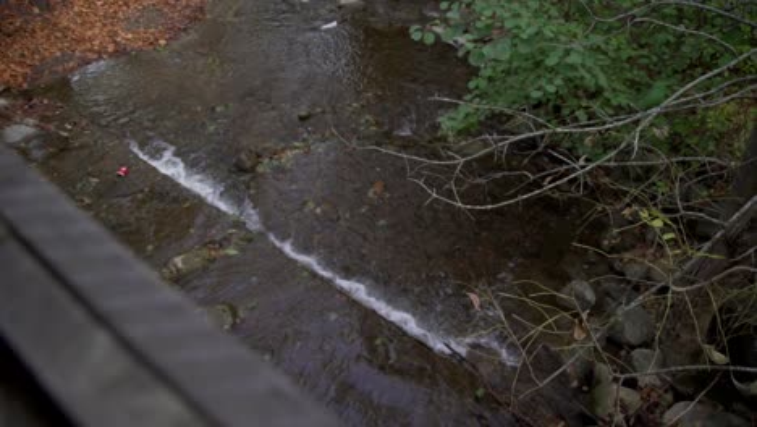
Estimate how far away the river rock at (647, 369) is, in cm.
381.1
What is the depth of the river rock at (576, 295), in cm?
439.8
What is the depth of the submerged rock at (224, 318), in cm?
434.0
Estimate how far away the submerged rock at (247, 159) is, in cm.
593.4
